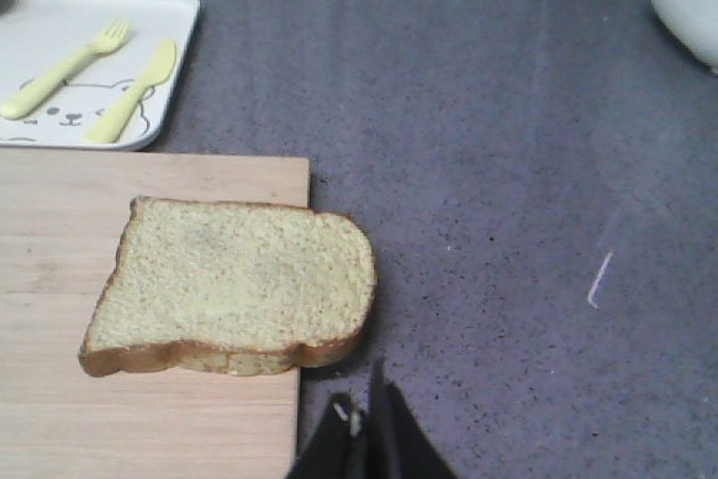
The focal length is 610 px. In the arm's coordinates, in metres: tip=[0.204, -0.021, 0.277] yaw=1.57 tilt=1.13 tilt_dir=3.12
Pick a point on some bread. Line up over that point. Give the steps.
Bread: at (236, 287)
Spot straight below the gripper: below the image
Gap right in the image ≈ -0.063 m
Gap up in the image ≈ 0.160 m
Image right, in the arm's axes = (cos(yaw), sin(yaw)) = (cos(1.57), sin(1.57)) = (0.001, 1.000)
Image up, in the arm's axes = (-sin(yaw), cos(yaw)) = (-1.000, 0.001)
Move = gap right · image right + gap up · image up = -0.063 · (0.001, 1.000) + 0.160 · (-1.000, 0.001) = (-0.160, -0.063) m
Target = tip + move = (0.204, -0.021) + (-0.160, -0.063) = (0.044, -0.084) m
Distance to move = √((-0.160)² + (-0.063)²) = 0.172 m
Already lined up (within 0.02 m)? 0.172 ≥ 0.02, so no
